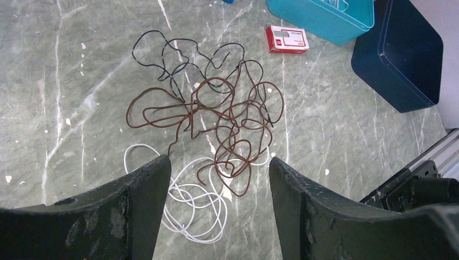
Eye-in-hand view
[INFO] the teal bin at <338, 20> left/right of gripper: right
[INFO] the teal bin at <338, 20> offset from fingertips along pointing direction: 29.4 cm
